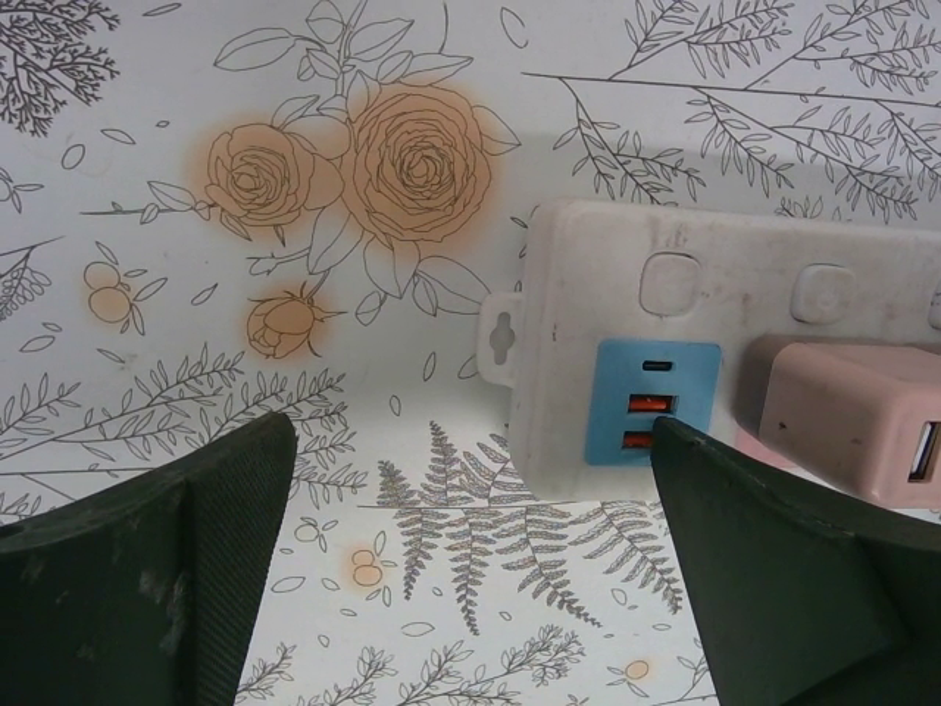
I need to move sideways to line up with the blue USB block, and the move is 4.6 cm right.
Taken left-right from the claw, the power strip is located 3.5 cm right.
